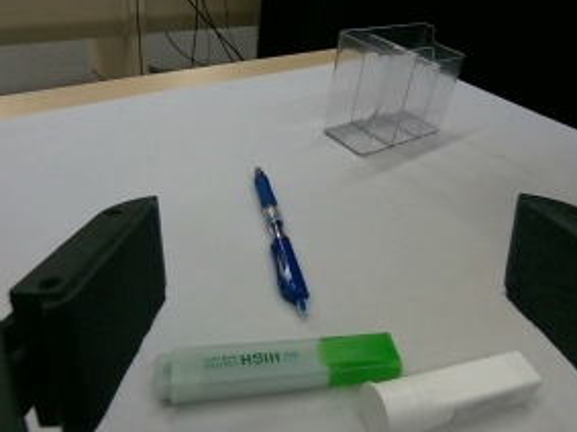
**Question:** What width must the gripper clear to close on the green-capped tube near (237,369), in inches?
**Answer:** 0.9

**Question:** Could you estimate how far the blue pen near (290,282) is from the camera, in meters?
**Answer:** 0.268

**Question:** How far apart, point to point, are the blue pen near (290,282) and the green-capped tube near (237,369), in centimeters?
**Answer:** 7.1

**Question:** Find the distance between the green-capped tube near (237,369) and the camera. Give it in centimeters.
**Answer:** 20.8

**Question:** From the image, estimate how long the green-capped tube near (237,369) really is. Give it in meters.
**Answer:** 0.121

